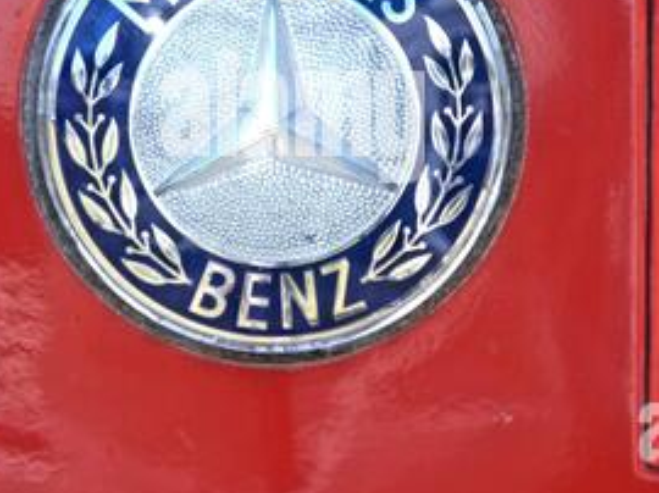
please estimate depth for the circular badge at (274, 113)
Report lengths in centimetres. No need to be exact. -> 38 centimetres
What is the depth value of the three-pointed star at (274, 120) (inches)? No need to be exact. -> 15 inches
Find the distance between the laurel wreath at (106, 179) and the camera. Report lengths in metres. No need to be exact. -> 0.38 metres
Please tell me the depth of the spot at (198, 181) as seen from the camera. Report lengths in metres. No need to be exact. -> 0.38 metres
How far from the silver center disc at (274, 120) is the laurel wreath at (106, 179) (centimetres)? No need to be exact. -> 3 centimetres
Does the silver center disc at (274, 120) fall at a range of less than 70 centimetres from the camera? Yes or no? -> Yes
